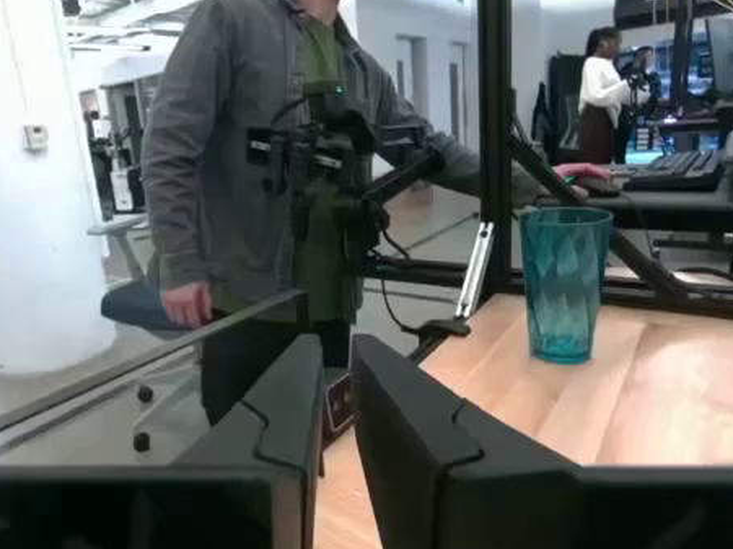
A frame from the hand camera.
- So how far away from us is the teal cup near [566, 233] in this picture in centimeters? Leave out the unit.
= 53.3
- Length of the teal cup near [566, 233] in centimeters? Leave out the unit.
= 16.7
